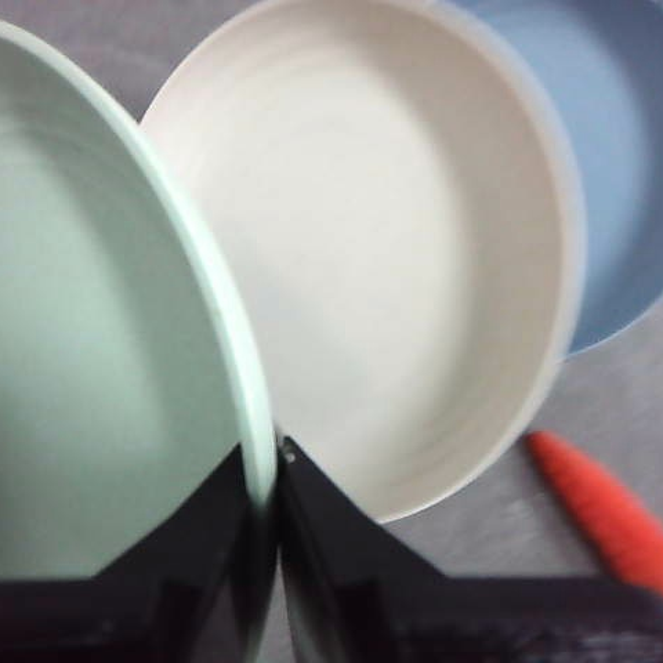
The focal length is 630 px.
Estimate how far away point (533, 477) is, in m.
0.345
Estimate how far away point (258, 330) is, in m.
0.267
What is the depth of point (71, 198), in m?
0.155
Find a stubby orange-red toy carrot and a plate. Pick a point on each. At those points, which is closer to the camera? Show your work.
Stubby orange-red toy carrot: pixel (633, 542), depth ≈ 31.2 cm
Plate: pixel (369, 152), depth ≈ 23.6 cm
Compare the depths: 23.6 < 31.2
Closer to the camera: plate
